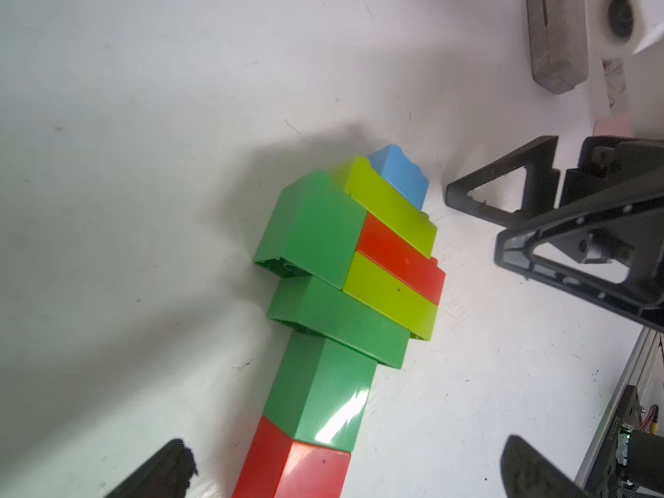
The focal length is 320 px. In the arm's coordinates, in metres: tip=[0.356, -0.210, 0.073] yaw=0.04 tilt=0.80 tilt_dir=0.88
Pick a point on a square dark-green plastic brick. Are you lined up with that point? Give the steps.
Square dark-green plastic brick: pixel (310, 306)
Going straight down, the gripper lands at: (296, 418)
Error right in the picture ≈ 0.003 m
Error up in the picture ≈ 0.042 m
Picture right, in the arm's axes = (cos(yaw), sin(yaw)) = (cos(0.04), sin(0.04)) = (0.999, 0.040)
Picture up, in the arm's axes = (-sin(yaw), cos(yaw)) = (-0.040, 0.999)
Move = error right * picture right + error up * picture up = 0.003 * (0.999, 0.040) + 0.042 * (-0.040, 0.999) = (0.001, 0.042) m
Goal = tip + move = (0.356, -0.210) + (0.001, 0.042) = (0.357, -0.168) m
Distance to move = sqrt(0.001^2 + 0.042^2) = 0.042 m
Lined up (within 0.02 m)? 0.042 >= 0.02, so no
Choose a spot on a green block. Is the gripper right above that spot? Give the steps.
Green block: pixel (325, 376)
Going straight down, the gripper lands at: (296, 418)
Error right in the picture ≈ 0.012 m
Error up in the picture ≈ 0.015 m
Picture right, in the arm's axes = (cos(yaw), sin(yaw)) = (cos(0.04), sin(0.04)) = (0.999, 0.040)
Picture up, in the arm's axes = (-sin(yaw), cos(yaw)) = (-0.040, 0.999)
Move = error right * picture right + error up * picture up = 0.012 * (0.999, 0.040) + 0.015 * (-0.040, 0.999) = (0.011, 0.015) m
Goal = tip + move = (0.356, -0.210) + (0.011, 0.015) = (0.367, -0.195) m
Distance to move = sqrt(0.011^2 + 0.015^2) = 0.019 m
Lined up (within 0.02 m)? 0.019 < 0.02, so yes
